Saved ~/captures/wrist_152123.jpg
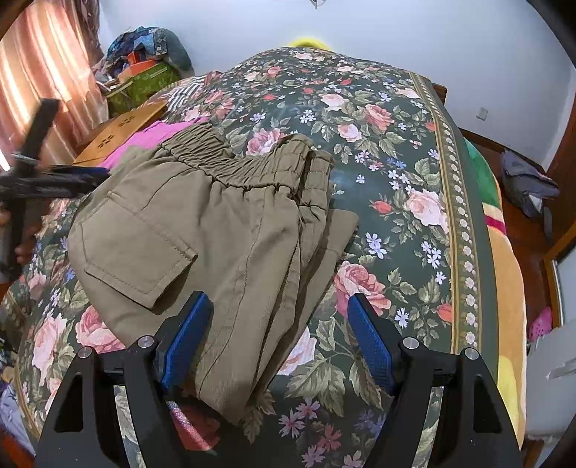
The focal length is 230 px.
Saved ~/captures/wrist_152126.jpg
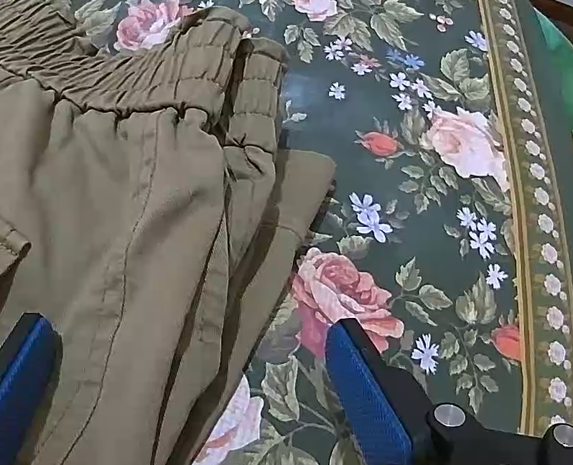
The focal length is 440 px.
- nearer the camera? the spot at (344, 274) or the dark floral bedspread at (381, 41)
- The spot at (344, 274).
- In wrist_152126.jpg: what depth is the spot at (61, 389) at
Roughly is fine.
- 98 millimetres.
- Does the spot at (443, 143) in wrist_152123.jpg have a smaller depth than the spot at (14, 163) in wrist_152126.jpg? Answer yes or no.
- No.
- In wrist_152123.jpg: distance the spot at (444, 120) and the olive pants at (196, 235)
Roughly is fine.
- 413 millimetres.
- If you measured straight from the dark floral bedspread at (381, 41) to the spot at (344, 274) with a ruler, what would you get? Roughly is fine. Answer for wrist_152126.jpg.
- 181 millimetres.
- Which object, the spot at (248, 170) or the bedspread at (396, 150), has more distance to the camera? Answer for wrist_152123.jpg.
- The bedspread at (396, 150).
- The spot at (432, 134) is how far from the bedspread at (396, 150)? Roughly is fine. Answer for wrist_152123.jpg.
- 85 millimetres.
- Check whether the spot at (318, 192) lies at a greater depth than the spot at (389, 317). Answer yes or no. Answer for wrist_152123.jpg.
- Yes.
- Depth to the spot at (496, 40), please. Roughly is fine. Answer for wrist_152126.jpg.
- 288 millimetres.
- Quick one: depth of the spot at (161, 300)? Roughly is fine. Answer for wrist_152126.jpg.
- 120 millimetres.
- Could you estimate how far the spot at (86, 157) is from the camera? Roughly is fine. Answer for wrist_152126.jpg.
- 159 millimetres.
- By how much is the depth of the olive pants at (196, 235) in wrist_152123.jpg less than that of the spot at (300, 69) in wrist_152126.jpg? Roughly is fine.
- 107 millimetres.
